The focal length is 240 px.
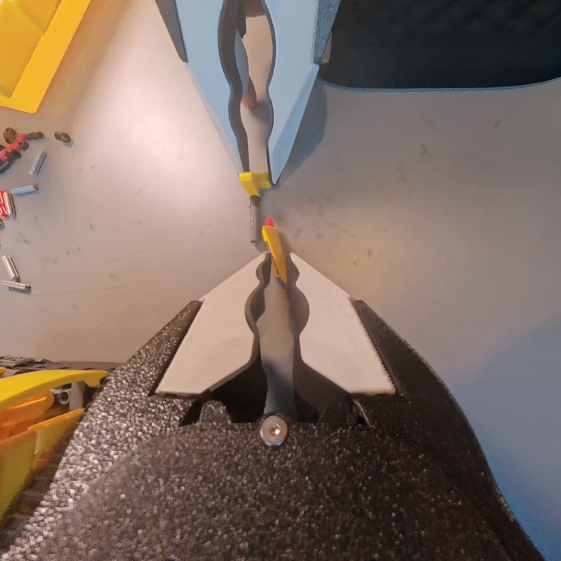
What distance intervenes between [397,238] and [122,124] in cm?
23.9

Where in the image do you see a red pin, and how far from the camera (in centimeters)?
(268,222), 15.4 centimeters

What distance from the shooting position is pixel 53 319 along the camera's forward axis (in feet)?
0.60

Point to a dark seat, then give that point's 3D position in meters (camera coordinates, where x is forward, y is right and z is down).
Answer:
[442, 37], at (0.141, 0.096, -0.145)

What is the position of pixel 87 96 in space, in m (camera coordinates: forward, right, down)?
(0.214, -0.174, -0.166)

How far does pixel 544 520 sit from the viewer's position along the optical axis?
4.44 inches

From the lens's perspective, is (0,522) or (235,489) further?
(0,522)

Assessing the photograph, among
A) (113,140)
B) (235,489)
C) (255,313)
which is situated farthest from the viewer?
(113,140)

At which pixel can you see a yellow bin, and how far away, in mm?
(35, 50), 198 mm

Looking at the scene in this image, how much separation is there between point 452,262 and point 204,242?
0.524 ft

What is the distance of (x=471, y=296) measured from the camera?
13.4 centimetres

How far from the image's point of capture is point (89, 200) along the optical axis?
0.20 metres

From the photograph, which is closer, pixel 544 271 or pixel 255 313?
pixel 255 313

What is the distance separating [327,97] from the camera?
17.0 cm

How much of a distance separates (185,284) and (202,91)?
0.12m

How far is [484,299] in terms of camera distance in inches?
5.22

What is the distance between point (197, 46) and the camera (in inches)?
4.58

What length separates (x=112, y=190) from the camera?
0.19 meters

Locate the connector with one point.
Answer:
(254, 183)

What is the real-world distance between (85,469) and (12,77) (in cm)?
30.0

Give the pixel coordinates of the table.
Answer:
[16, 181]

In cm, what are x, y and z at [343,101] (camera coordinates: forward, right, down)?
(16.7, 4.4, -12.7)
